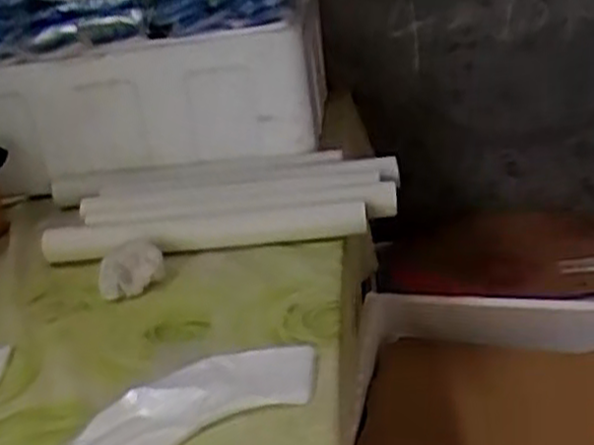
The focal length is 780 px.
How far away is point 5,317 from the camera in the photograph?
74.0 centimetres

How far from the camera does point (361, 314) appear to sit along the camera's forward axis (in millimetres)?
999

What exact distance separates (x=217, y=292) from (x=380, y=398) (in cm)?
30.3

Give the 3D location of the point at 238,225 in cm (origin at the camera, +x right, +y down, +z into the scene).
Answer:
(-6.2, 0.4, 82.4)

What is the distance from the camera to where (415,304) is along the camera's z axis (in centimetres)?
97.1

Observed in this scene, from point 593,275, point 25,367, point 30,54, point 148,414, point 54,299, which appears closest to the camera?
point 148,414

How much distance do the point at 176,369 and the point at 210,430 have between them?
0.08 m

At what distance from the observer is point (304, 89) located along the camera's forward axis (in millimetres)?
907

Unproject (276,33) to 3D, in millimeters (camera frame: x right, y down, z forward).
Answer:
(-19, -170, 703)

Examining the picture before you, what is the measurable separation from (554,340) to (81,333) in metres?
0.55

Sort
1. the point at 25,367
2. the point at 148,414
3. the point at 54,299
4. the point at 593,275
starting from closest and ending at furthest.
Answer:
1. the point at 148,414
2. the point at 25,367
3. the point at 54,299
4. the point at 593,275

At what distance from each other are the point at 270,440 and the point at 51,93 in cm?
55.1

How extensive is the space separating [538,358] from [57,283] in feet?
1.84

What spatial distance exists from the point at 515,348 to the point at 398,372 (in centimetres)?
14.2

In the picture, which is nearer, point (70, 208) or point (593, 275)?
point (70, 208)

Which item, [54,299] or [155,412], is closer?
[155,412]

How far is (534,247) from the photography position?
4.254ft

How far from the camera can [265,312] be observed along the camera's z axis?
71.3cm

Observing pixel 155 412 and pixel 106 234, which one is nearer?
pixel 155 412

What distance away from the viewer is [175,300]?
2.404 ft

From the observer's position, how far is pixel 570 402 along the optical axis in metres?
0.94

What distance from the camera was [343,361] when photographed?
2.098 feet

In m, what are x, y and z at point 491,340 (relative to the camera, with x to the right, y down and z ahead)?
(0.232, 0.141, 0.946)
